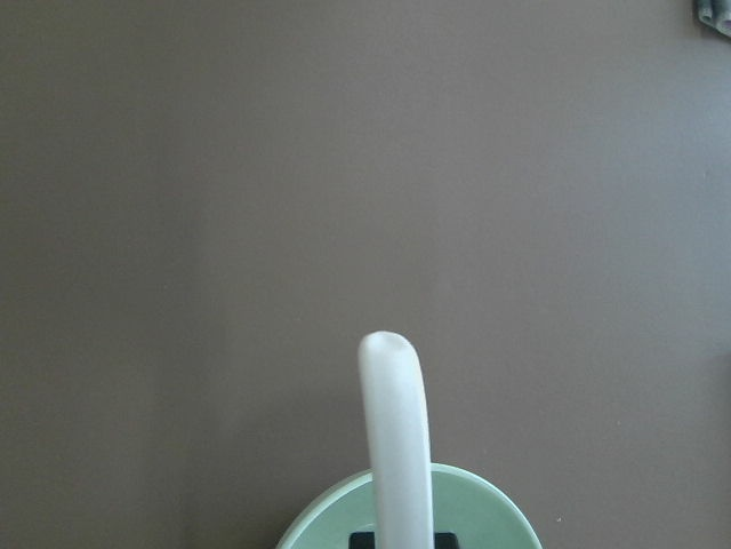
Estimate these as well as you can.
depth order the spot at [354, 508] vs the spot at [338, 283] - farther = spot at [338, 283]
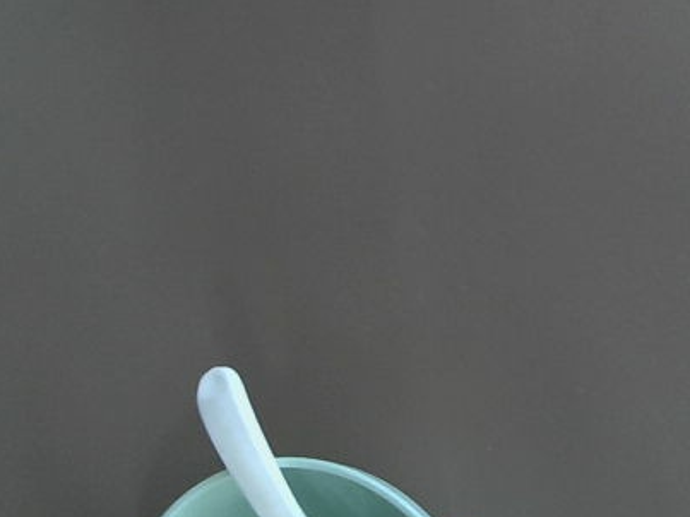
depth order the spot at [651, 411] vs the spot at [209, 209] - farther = spot at [209, 209]
